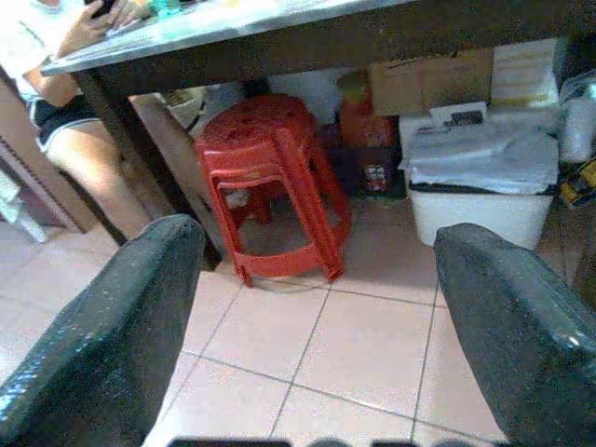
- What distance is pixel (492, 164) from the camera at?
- In this image, the depth of pixel (492, 164) is roughly 82.2 cm.
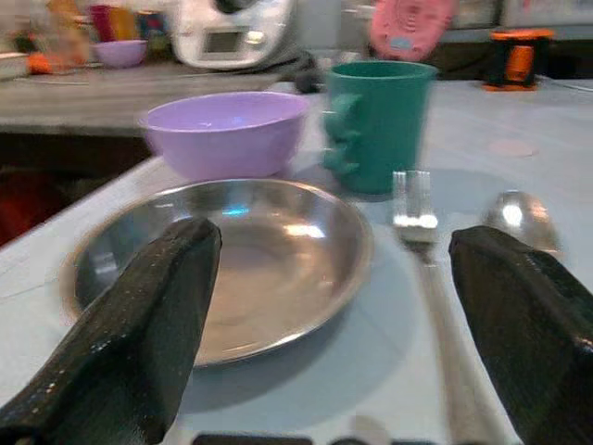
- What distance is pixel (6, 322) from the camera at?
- In this image, the depth of pixel (6, 322) is roughly 19.8 cm.
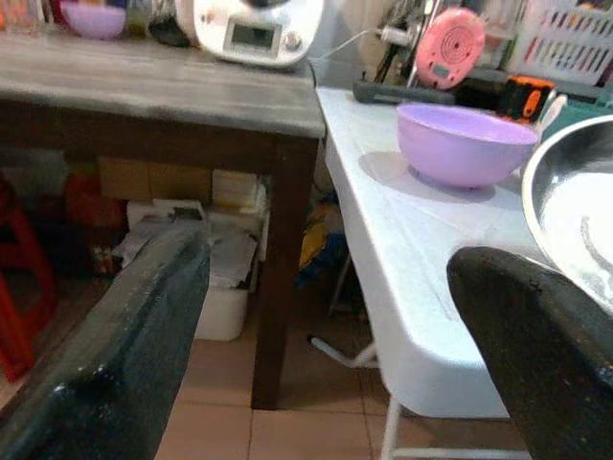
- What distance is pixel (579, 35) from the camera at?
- In this image, the depth of pixel (579, 35) is roughly 81.2 cm.
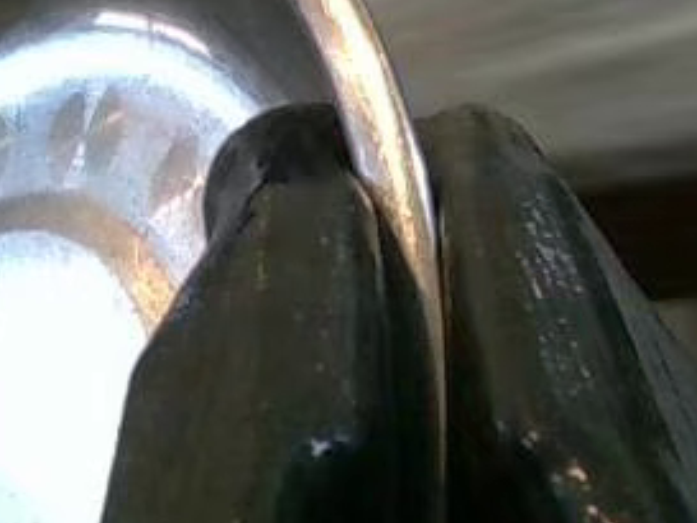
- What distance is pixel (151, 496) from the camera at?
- In this image, the depth of pixel (151, 496) is roughly 6.2 cm.
